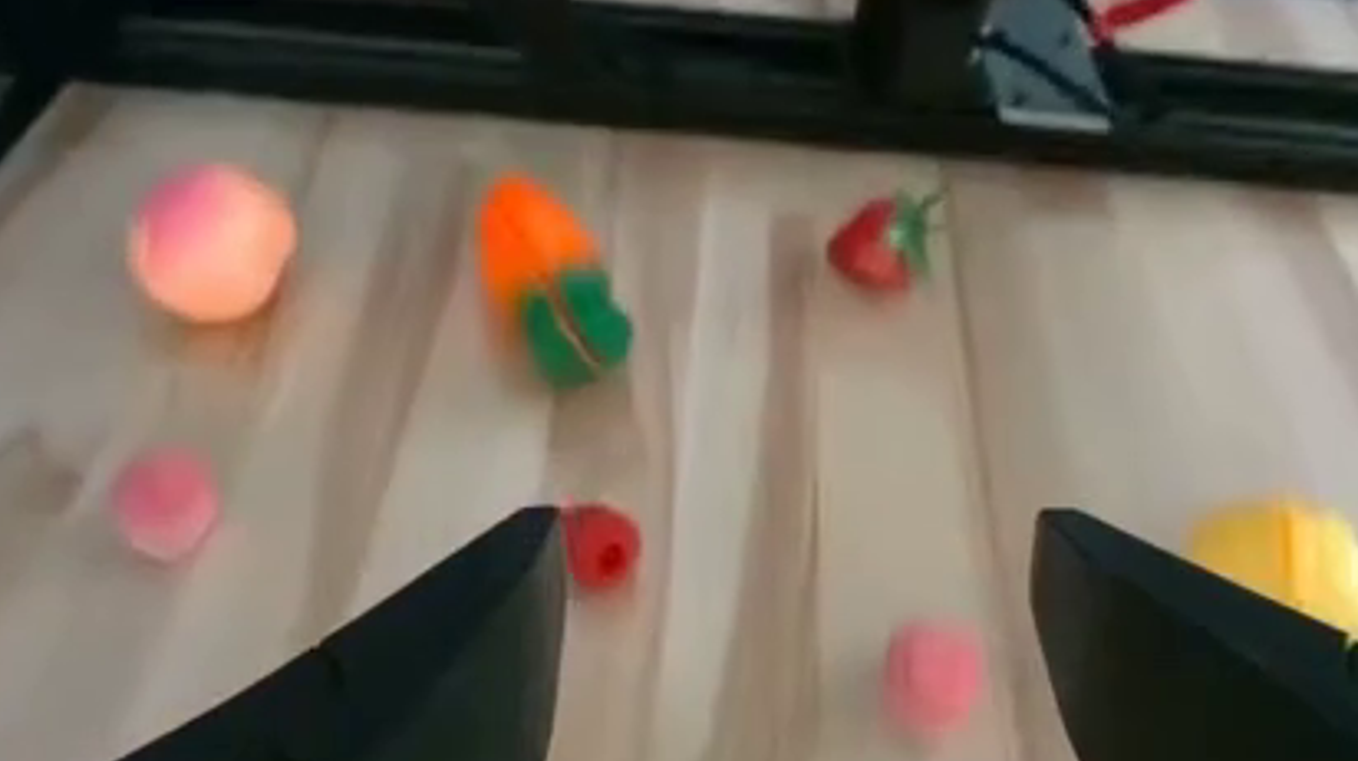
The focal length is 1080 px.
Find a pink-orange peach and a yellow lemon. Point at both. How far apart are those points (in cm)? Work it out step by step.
Pink-orange peach: at (215, 228), depth: about 34.4 cm
Yellow lemon: at (1277, 545), depth: about 28.0 cm
Offset across the image: about 32.2 cm
Depth offset = 34.4 - 28.0 = 6.4 cm
Total distance = sqrt(offset across the image^2 + depth offset^2) = sqrt(32.2^2 + 6.4^2) = 32.8 cm
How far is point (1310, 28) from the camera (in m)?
0.56
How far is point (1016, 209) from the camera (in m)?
0.44
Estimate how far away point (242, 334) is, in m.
0.36
